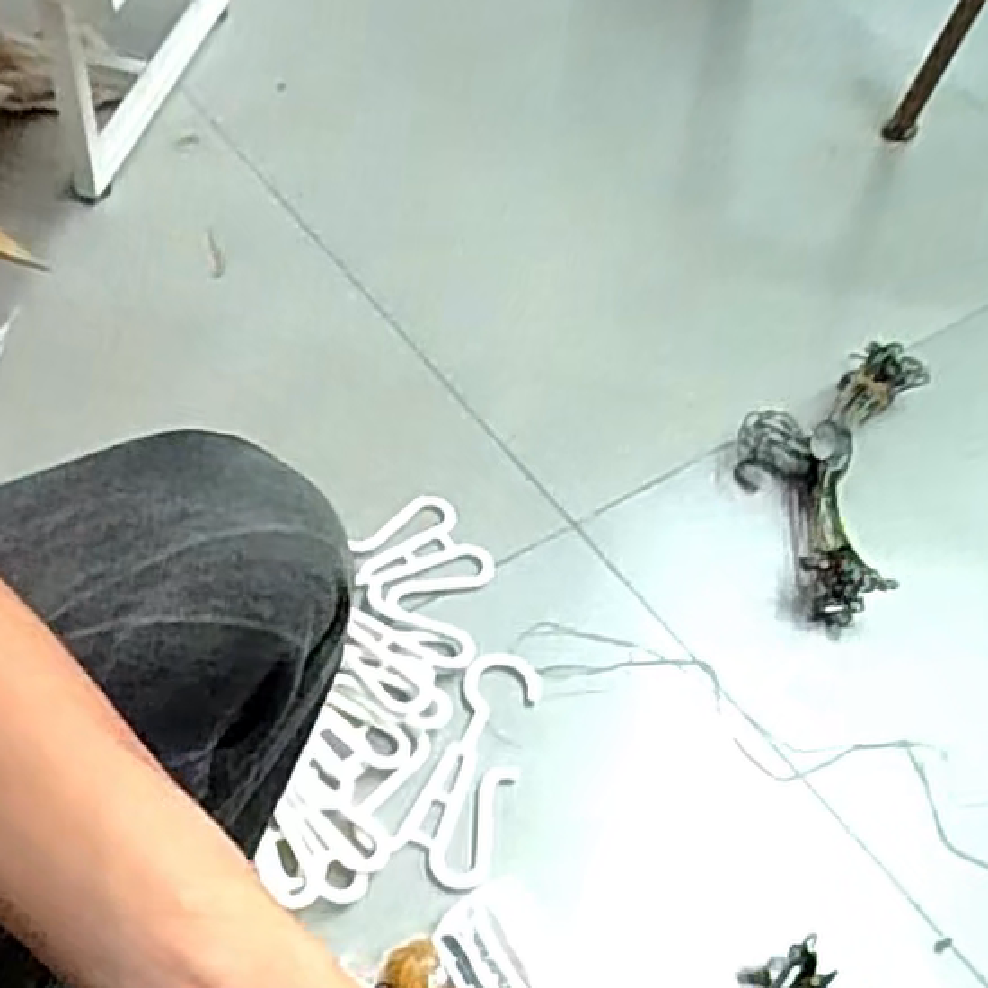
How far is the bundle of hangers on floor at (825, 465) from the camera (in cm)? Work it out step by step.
Opposite edges: (874, 341), (827, 631)
True size ≈ 25.9 cm
Apparent size = √((874 − 827)² + (631 − 341)²) = 294 px
Focal length ≈ 1160 px
Distance = focal length × true size ÷ apparent size = 1160 × 25.9 ÷ 294 = 102.2 cm
